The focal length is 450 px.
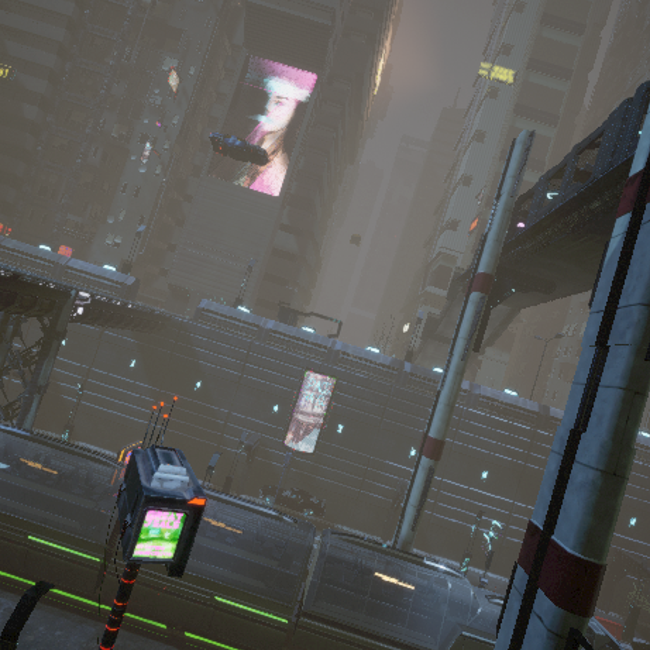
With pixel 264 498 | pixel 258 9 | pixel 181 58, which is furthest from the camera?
pixel 181 58

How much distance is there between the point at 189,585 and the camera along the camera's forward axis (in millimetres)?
18738

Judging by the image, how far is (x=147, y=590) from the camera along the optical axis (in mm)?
18845

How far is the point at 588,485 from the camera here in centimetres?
911

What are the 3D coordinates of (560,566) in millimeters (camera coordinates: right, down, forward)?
(4914, 5032, 9116)

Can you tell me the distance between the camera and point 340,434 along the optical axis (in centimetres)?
3639

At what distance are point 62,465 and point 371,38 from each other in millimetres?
54908

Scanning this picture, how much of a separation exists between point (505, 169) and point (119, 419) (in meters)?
33.5

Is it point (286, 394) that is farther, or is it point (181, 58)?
point (181, 58)

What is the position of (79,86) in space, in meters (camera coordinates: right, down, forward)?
(-28.07, -27.26, 53.46)

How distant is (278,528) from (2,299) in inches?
871

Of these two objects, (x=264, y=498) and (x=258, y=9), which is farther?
(x=258, y=9)

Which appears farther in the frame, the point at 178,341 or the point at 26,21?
the point at 26,21

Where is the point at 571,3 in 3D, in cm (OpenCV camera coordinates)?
(3063, -3966, 5612)

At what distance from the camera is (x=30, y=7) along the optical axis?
50.8 m

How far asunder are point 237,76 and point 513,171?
38.2 meters

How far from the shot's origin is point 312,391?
120 ft

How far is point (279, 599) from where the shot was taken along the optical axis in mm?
20094

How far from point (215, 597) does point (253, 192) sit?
4026 cm

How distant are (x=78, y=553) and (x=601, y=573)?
19.5m

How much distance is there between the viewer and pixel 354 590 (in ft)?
61.4

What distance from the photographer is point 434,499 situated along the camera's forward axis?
1406 inches

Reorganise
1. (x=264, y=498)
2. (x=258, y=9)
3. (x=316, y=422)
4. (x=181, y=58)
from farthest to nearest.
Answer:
(x=181, y=58) > (x=258, y=9) > (x=316, y=422) > (x=264, y=498)
